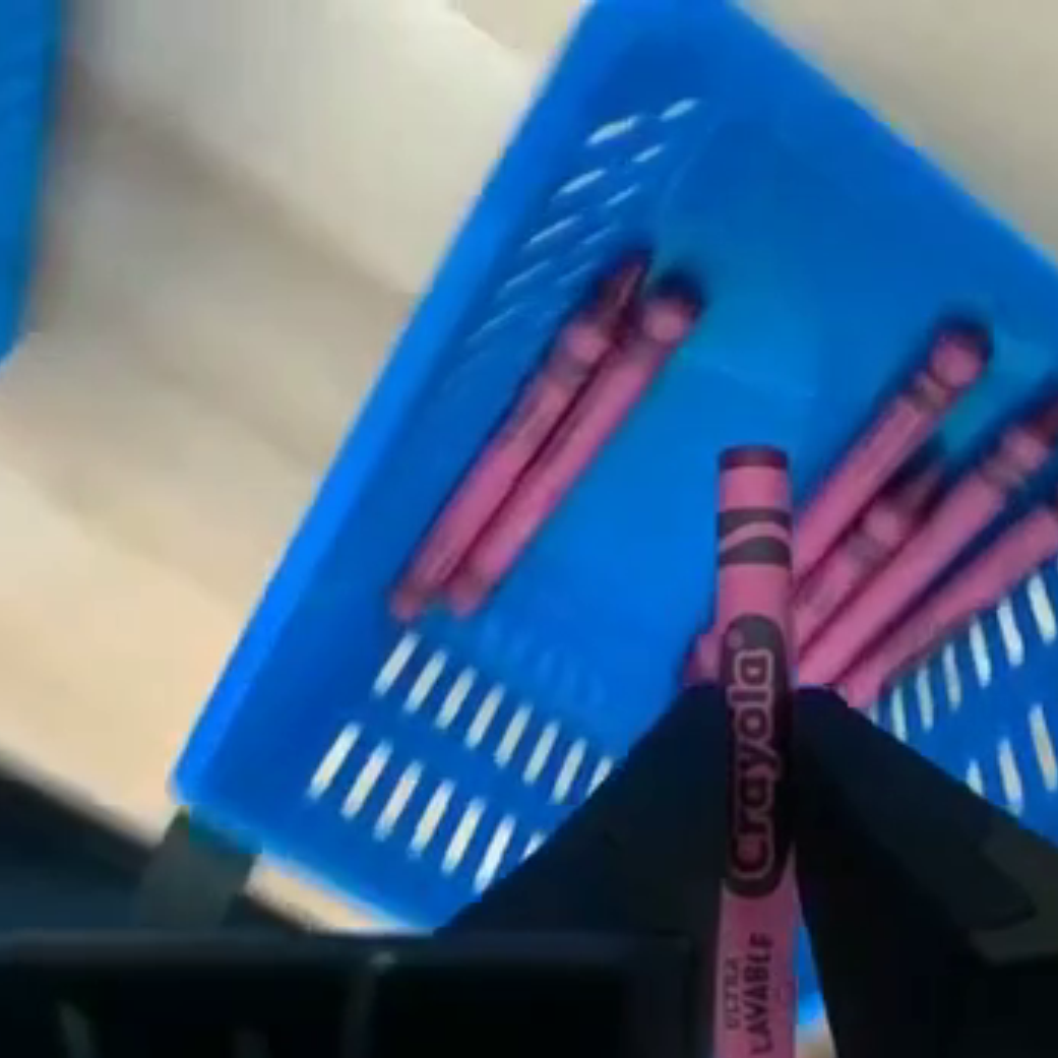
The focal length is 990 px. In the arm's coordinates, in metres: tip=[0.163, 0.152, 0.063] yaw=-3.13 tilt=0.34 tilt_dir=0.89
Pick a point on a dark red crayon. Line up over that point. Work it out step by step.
Dark red crayon: pixel (754, 1004)
Where the gripper would land: (825, 426)
Gap right in the picture ~ 0.004 m
Gap up in the picture ~ -0.008 m
Picture right, in the arm's axes = (cos(yaw), sin(yaw)) = (cos(-3.13), sin(-3.13)) = (-1.000, -0.012)
Picture up, in the arm's axes = (-sin(yaw), cos(yaw)) = (0.012, -1.000)
Move = gap right * picture right + gap up * picture up = 0.004 * (-1.000, -0.012) + (-0.008) * (0.012, -1.000) = (-0.004, 0.008) m
Target = tip + move = (0.163, 0.152) + (-0.004, 0.008) = (0.159, 0.160) m
Length of the move = sqrt((-0.004)**2 + 0.008**2) = 0.009 m
Lined up before the move (within 0.02 m)? 0.009 < 0.02, so yes
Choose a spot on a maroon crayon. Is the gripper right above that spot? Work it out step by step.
Maroon crayon: pixel (1047, 529)
Where the gripper would land: (825, 426)
Gap right in the picture ~ 0.038 m
Gap up in the picture ~ -0.010 m
Picture right, in the arm's axes = (cos(yaw), sin(yaw)) = (cos(-3.13), sin(-3.13)) = (-1.000, -0.012)
Picture up, in the arm's axes = (-sin(yaw), cos(yaw)) = (0.012, -1.000)
Move = gap right * picture right + gap up * picture up = 0.038 * (-1.000, -0.012) + (-0.010) * (0.012, -1.000) = (-0.038, 0.010) m
Target = tip + move = (0.163, 0.152) + (-0.038, 0.010) = (0.125, 0.162) m
Length of the move = sqrt((-0.038)**2 + 0.010**2) = 0.039 m
Lined up (within 0.02 m)? 0.039 >= 0.02, so no
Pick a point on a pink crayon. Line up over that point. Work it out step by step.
Pink crayon: pixel (586, 339)
Where the gripper would land: (825, 426)
Gap right in the picture ~ -0.039 m
Gap up in the picture ~ 0.015 m
Picture right, in the arm's axes = (cos(yaw), sin(yaw)) = (cos(-3.13), sin(-3.13)) = (-1.000, -0.012)
Picture up, in the arm's axes = (-sin(yaw), cos(yaw)) = (0.012, -1.000)
Move = gap right * picture right + gap up * picture up = -0.039 * (-1.000, -0.012) + 0.015 * (0.012, -1.000) = (0.039, -0.015) m
Target = tip + move = (0.163, 0.152) + (0.039, -0.015) = (0.202, 0.137) m
Length of the move = sqrt(0.039**2 + (-0.015)**2) = 0.042 m
Lined up before the move (within 0.02 m)? 0.042 >= 0.02, so no
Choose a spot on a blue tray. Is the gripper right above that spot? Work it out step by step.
Blue tray: pixel (394, 757)
Where the gripper would land: (825, 426)
Gap right in the picture ~ -0.074 m
Gap up in the picture ~ -0.062 m
Picture right, in the arm's axes = (cos(yaw), sin(yaw)) = (cos(-3.13), sin(-3.13)) = (-1.000, -0.012)
Picture up, in the arm's axes = (-sin(yaw), cos(yaw)) = (0.012, -1.000)
Move = gap right * picture right + gap up * picture up = -0.074 * (-1.000, -0.012) + (-0.062) * (0.012, -1.000) = (0.073, 0.063) m
Target = tip + move = (0.163, 0.152) + (0.073, 0.063) = (0.236, 0.215) m
Length of the move = sqrt(0.073**2 + 0.063**2) = 0.096 m
Lined up (within 0.02 m)? 0.096 >= 0.02, so no
